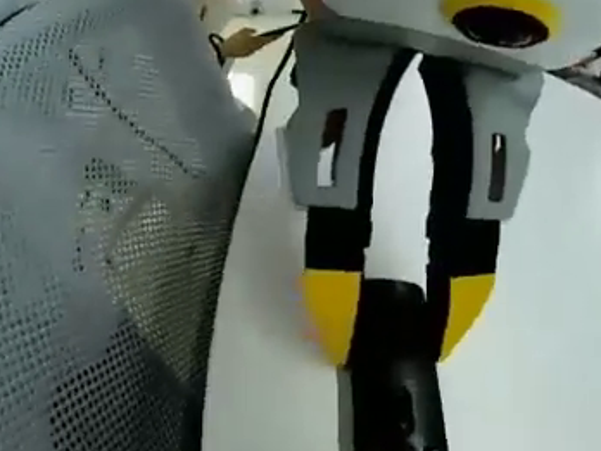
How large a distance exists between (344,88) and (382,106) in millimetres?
18

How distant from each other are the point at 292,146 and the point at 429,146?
209 mm

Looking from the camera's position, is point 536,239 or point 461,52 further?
point 536,239

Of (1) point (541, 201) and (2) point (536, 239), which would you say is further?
(1) point (541, 201)

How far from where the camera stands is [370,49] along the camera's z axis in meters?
0.116

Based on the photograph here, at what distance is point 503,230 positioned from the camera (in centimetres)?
23.0

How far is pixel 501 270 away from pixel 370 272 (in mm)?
87

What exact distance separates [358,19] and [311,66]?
0.023 meters

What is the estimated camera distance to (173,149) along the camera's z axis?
0.695ft

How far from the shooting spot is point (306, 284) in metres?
0.146

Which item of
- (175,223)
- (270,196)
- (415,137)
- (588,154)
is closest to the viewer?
(175,223)

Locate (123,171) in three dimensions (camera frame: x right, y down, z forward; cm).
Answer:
(-9.3, -3.1, 17.4)

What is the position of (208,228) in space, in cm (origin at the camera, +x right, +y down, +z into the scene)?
(-5.8, 0.0, 22.6)

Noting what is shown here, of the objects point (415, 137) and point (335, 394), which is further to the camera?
point (415, 137)

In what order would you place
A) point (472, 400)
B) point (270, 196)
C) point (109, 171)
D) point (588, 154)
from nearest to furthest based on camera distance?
point (472, 400) < point (109, 171) < point (270, 196) < point (588, 154)

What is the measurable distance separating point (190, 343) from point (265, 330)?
47 mm

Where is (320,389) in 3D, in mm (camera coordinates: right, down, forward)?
(7, 71, 148)

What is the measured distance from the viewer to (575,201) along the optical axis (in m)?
0.272

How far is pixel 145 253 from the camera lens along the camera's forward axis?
0.180 meters

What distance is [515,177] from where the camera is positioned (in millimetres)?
130

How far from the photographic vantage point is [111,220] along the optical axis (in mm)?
163

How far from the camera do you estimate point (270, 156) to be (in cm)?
27.2

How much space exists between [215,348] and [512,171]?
15.2 cm
